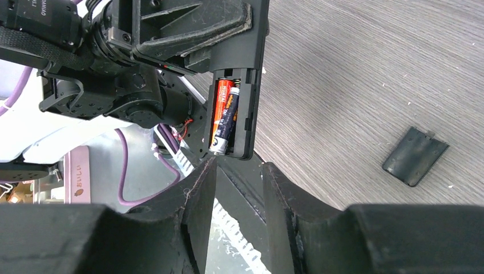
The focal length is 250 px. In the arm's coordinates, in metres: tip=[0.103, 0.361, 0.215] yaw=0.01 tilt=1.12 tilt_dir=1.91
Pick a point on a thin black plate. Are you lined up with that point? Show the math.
Thin black plate: pixel (419, 150)
Going straight down, the gripper lands at: (329, 169)
Gap right in the image ≈ 0.097 m
Gap up in the image ≈ 0.020 m
Image right, in the arm's axes = (cos(yaw), sin(yaw)) = (cos(0.01), sin(0.01)) = (1.000, 0.010)
Image up, in the arm's axes = (-sin(yaw), cos(yaw)) = (-0.010, 1.000)
Move = gap right * image right + gap up * image up = 0.097 * (1.000, 0.010) + 0.020 * (-0.010, 1.000) = (0.097, 0.021) m
New position = tip + move = (0.103, 0.361) + (0.097, 0.021) = (0.200, 0.382) m
Distance to move = sqrt(0.097^2 + 0.021^2) = 0.099 m
Lined up (within 0.02 m)? 0.099 >= 0.02, so no
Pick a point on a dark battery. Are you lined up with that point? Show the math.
Dark battery: pixel (229, 118)
Going straight down, the gripper lands at: (329, 169)
Gap right in the image ≈ -0.005 m
Gap up in the image ≈ 0.029 m
Image right, in the arm's axes = (cos(yaw), sin(yaw)) = (cos(0.01), sin(0.01)) = (1.000, 0.010)
Image up, in the arm's axes = (-sin(yaw), cos(yaw)) = (-0.010, 1.000)
Move = gap right * image right + gap up * image up = -0.005 * (1.000, 0.010) + 0.029 * (-0.010, 1.000) = (-0.005, 0.029) m
New position = tip + move = (0.103, 0.361) + (-0.005, 0.029) = (0.098, 0.390) m
Distance to move = sqrt((-0.005)^2 + 0.029^2) = 0.029 m
Lined up (within 0.02 m)? 0.029 >= 0.02, so no
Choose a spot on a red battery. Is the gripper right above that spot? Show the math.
Red battery: pixel (226, 84)
Going straight down, the gripper lands at: (329, 169)
Gap right in the image ≈ -0.008 m
Gap up in the image ≈ 0.052 m
Image right, in the arm's axes = (cos(yaw), sin(yaw)) = (cos(0.01), sin(0.01)) = (1.000, 0.010)
Image up, in the arm's axes = (-sin(yaw), cos(yaw)) = (-0.010, 1.000)
Move = gap right * image right + gap up * image up = -0.008 * (1.000, 0.010) + 0.052 * (-0.010, 1.000) = (-0.009, 0.052) m
New position = tip + move = (0.103, 0.361) + (-0.009, 0.052) = (0.094, 0.413) m
Distance to move = sqrt((-0.009)^2 + 0.052^2) = 0.053 m
Lined up (within 0.02 m)? 0.053 >= 0.02, so no
